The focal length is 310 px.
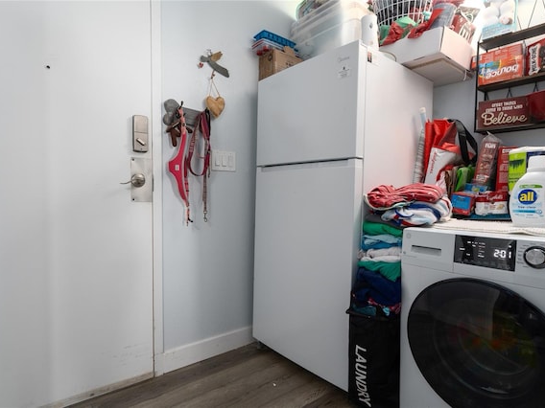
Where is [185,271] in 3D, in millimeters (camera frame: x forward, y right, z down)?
(1656, -469, 365)

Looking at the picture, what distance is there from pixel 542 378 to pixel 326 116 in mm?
1148

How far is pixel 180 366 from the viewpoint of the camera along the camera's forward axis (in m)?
1.63

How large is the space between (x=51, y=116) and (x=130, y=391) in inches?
50.2

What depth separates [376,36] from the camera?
1472 millimetres

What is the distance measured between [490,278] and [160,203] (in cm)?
139

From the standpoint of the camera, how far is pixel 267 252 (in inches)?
67.7

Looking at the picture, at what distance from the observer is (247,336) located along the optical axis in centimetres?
190

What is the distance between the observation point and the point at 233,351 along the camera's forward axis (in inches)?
71.2

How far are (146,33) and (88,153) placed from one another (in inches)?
25.4

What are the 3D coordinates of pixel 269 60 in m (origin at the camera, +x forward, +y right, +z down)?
(1.82, -0.02, -0.85)

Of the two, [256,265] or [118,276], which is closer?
[118,276]

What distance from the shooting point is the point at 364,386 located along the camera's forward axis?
1.20 meters

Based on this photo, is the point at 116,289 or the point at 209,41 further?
the point at 209,41

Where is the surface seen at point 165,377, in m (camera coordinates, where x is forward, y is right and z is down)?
(1.54, -0.54, 0.88)

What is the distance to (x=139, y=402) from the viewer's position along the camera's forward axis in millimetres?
1358

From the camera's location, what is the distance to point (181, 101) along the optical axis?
160cm

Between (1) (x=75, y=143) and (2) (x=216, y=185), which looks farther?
(2) (x=216, y=185)

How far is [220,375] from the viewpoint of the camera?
156 centimetres

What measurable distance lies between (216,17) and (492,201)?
1.70m

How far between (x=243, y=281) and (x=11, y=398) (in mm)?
1131
